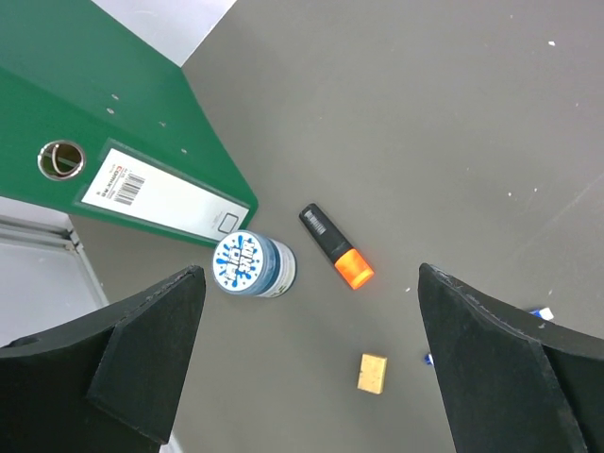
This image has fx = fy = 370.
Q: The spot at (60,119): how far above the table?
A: 24.1 cm
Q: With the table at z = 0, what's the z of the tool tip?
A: 23.5 cm
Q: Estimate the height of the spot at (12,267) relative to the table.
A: 6.9 cm
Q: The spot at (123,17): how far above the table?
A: 10.4 cm
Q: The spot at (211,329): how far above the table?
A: 0.0 cm
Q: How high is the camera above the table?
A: 37.2 cm
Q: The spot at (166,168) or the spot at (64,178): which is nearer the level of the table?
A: the spot at (166,168)
